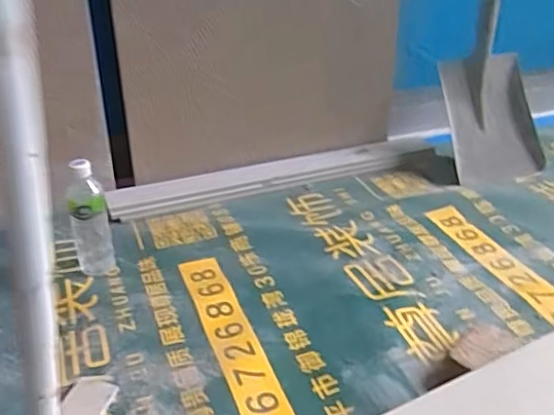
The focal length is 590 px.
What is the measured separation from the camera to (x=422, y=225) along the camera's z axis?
1129 mm

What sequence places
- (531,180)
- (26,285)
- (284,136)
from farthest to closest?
(284,136), (531,180), (26,285)

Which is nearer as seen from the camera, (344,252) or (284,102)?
(344,252)

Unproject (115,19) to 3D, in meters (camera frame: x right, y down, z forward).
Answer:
(-0.324, -0.378, 1.175)

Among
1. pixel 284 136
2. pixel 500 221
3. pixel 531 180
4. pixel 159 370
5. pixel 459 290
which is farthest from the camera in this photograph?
pixel 284 136

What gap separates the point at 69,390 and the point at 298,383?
304 millimetres

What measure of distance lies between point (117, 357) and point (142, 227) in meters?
0.34

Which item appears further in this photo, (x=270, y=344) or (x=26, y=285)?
(x=270, y=344)

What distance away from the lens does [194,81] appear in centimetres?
132.5

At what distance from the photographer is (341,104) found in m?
1.42

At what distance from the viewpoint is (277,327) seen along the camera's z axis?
2.921 ft

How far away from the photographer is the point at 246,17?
4.031ft

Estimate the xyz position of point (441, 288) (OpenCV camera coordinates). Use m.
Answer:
(0.265, 0.130, 0.969)

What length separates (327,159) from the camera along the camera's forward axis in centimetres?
131.7

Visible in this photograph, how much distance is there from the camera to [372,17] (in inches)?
50.25

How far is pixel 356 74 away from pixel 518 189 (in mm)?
434

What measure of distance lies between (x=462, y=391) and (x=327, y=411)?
167mm

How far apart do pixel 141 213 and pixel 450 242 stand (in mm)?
583

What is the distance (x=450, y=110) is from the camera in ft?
4.43

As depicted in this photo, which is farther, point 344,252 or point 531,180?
point 531,180

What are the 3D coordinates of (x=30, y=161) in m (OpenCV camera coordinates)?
(-0.121, -0.023, 0.287)

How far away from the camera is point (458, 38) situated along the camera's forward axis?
6.480 feet

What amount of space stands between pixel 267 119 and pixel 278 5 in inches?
11.40
